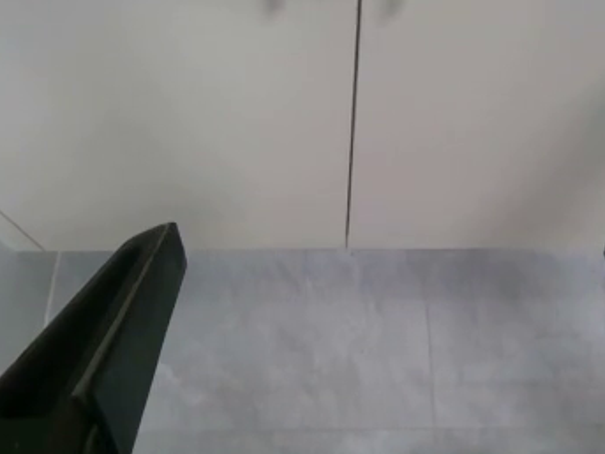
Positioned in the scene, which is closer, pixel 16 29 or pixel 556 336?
pixel 16 29

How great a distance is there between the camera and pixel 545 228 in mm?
724

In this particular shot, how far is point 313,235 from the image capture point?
737 millimetres

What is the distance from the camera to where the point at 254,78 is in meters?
0.47

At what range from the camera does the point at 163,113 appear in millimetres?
515

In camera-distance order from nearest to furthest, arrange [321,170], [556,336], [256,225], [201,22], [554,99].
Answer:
[201,22] → [554,99] → [321,170] → [256,225] → [556,336]

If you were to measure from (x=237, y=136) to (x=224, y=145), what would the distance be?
19mm

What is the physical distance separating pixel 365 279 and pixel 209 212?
0.960 feet

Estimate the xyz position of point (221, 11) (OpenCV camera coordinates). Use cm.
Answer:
(-5.4, -14.7, 41.1)

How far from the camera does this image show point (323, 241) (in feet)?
2.47

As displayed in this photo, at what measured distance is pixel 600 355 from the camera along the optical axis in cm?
79.8

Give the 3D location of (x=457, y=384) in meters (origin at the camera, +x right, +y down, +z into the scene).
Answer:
(0.220, 0.221, 0.786)

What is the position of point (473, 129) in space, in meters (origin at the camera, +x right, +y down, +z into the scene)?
(0.162, -0.091, 0.536)

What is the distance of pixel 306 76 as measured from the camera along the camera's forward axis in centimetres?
47.2

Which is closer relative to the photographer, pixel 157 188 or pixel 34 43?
pixel 34 43

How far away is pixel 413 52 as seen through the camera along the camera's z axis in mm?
446

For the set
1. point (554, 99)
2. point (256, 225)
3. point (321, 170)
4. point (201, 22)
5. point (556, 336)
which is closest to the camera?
point (201, 22)

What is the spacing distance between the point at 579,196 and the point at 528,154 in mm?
126

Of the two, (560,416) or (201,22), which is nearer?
(201,22)

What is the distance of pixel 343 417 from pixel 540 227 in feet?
1.20

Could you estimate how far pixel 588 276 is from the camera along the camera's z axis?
85.9 centimetres

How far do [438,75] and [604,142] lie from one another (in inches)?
8.28

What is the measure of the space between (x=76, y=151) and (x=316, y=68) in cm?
24.9
